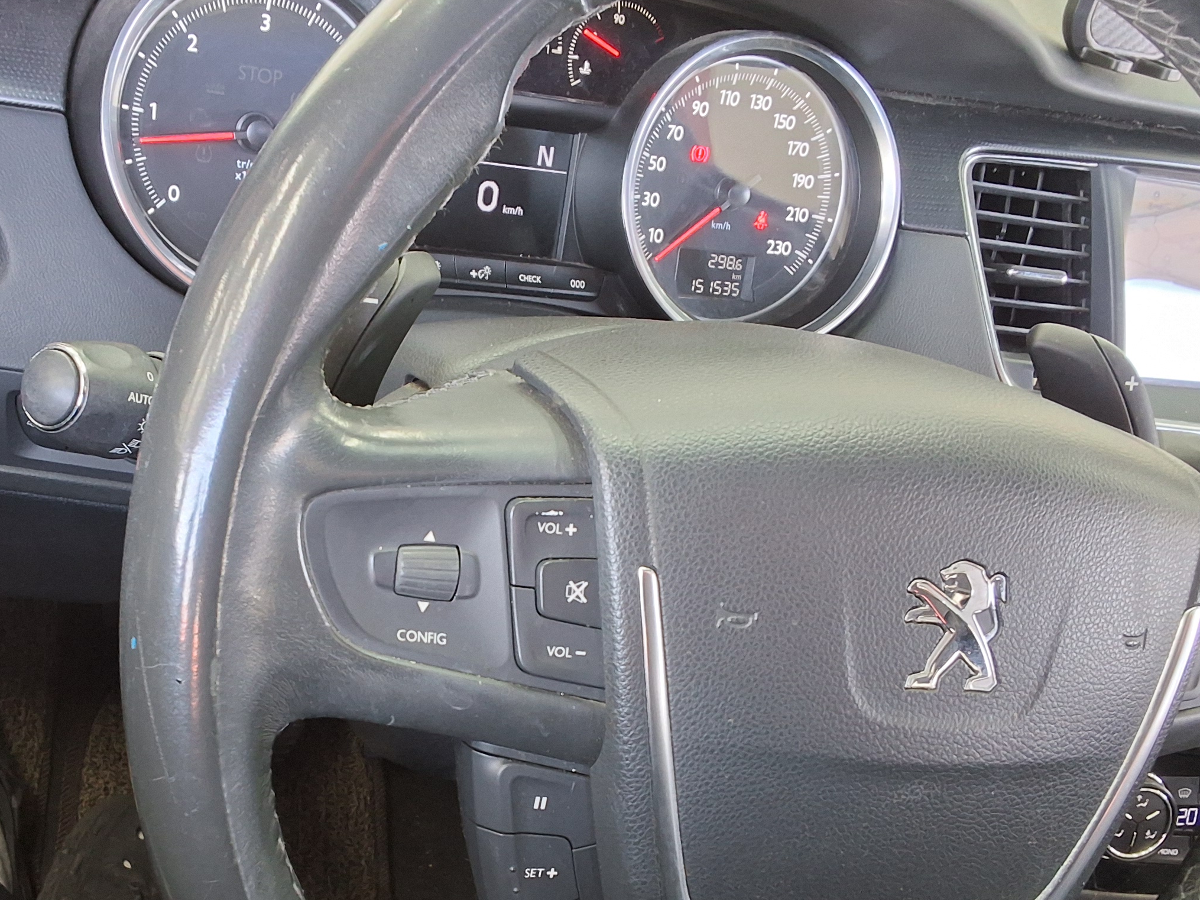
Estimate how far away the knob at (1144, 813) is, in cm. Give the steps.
Edge pixels: (1162, 782), (1113, 858)
Real size ~ 4.3 cm
Size in the image = sqrt((1162 - 1113)**2 + (858 - 782)**2) = 90 px
Focal length ~ 1560 px
Depth = focal length * real size / size in the image = 1560 * 4.3 / 90 = 74.5 cm
